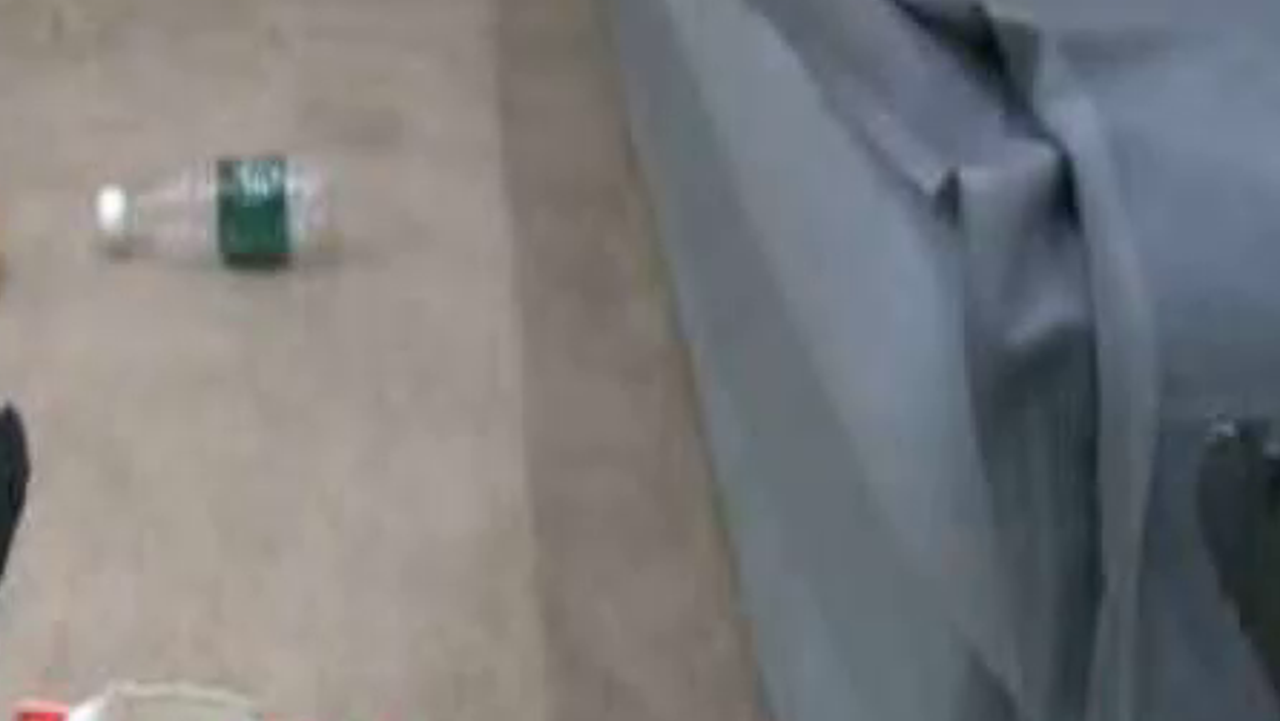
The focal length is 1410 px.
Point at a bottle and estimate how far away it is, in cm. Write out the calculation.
Position in the image: (248, 211)
Opposite edges: (96, 212), (325, 212)
Size in the image = 325 − 96 = 229 px
Real size ≈ 17.7 cm
Depth = focal length × real size / size in the image = 1410 × 17.7 / 229 = 109.0 cm
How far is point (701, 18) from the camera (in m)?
0.86
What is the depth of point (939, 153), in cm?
46.4
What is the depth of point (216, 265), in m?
1.09
